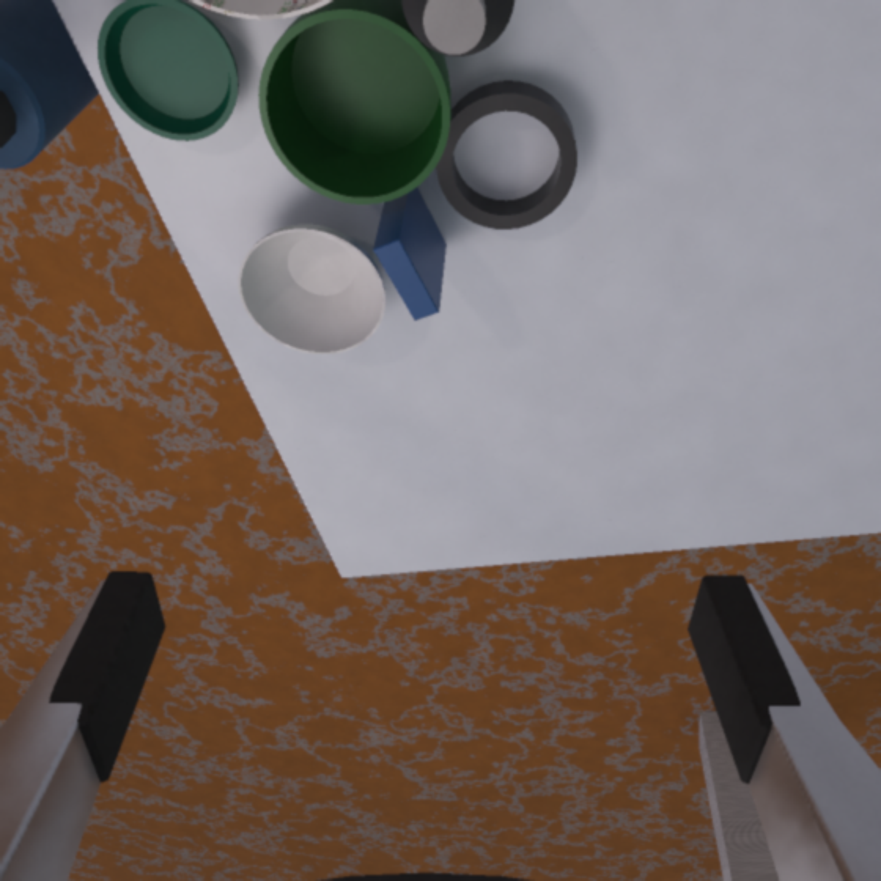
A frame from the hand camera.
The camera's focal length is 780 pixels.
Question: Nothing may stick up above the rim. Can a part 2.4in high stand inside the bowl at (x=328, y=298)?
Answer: no

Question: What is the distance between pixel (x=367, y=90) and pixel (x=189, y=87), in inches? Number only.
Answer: 4.9

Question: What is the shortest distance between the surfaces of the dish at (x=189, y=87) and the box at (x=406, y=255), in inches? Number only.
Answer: 4.7

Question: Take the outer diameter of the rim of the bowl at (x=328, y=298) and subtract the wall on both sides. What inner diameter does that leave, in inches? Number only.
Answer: 4.4

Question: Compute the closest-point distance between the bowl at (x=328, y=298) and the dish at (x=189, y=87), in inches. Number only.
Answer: 3.0

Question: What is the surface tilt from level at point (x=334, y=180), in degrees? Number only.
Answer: 88

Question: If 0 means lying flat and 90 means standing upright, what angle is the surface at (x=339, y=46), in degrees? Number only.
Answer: 0

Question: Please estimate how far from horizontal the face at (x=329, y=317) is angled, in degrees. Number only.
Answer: 48

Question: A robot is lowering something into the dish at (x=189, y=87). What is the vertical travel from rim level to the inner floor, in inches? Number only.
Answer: 0.6

